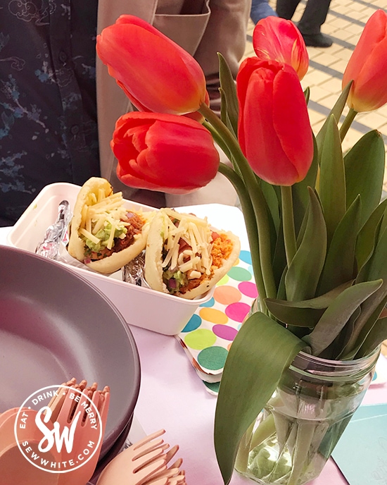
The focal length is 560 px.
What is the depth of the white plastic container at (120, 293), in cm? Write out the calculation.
Opposite edges: (36, 198), (200, 305)
True size ~ 22.0 cm
Apparent size = sqrt((200 - 36)**2 + (305 - 198)**2) = 196 px
Depth = focal length * true size / apparent size = 560 * 22.0 / 196 = 62.9 cm
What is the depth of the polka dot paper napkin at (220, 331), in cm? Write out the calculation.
Opposite edges: (248, 250), (198, 377)
True size ~ 16.5 cm
Apparent size = sqrt((248 - 198)**2 + (377 - 250)**2) = 136 px
Depth = focal length * true size / apparent size = 560 * 16.5 / 136 = 67.9 cm
